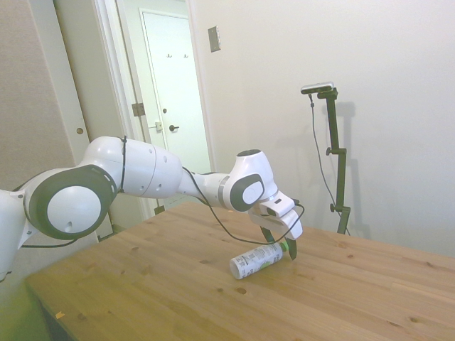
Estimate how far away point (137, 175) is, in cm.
50.6
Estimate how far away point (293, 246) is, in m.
0.801
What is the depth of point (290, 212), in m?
0.742
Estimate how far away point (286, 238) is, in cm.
78.6
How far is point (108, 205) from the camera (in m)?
0.441
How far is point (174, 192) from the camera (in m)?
0.575
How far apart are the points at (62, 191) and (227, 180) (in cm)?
38.6
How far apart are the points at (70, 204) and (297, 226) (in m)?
0.542
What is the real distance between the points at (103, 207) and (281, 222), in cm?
48.0
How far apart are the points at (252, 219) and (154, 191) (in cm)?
43.3
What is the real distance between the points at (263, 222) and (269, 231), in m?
0.055
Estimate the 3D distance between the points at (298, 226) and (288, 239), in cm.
5.9
